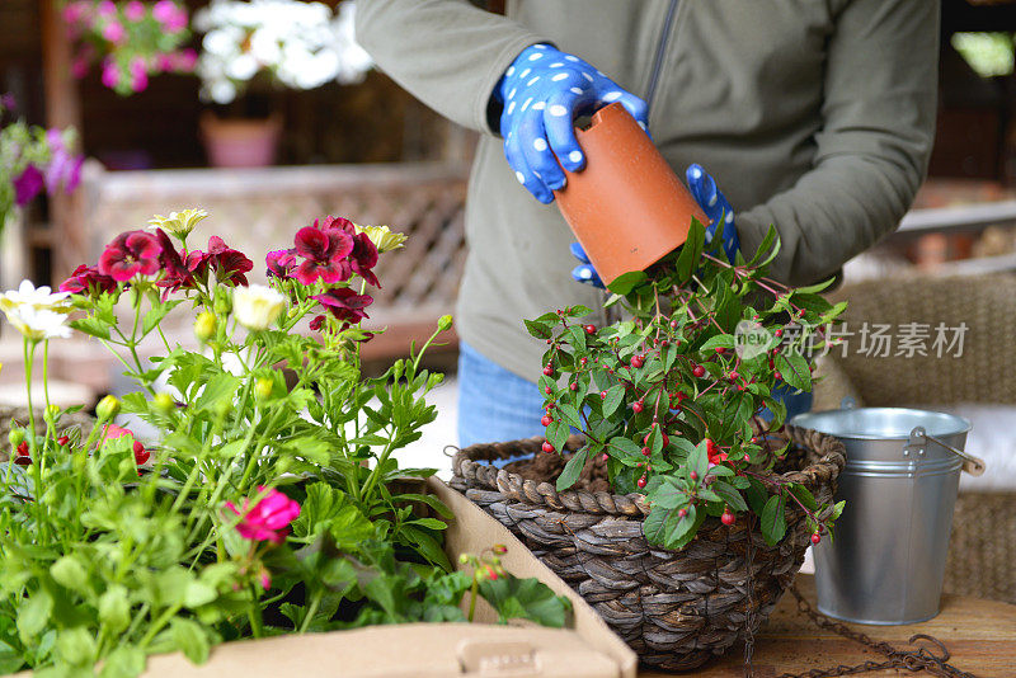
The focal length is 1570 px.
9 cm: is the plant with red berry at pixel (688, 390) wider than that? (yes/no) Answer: Yes.
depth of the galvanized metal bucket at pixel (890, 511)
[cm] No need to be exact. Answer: 126 cm.
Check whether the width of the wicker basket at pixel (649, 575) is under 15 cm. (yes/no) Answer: No.
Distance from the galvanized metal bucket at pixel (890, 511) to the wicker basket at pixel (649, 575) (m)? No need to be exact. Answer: 0.26 m.
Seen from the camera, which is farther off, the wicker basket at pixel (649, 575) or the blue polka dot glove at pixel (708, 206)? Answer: The blue polka dot glove.
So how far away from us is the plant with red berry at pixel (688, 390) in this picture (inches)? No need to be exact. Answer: 44 in.
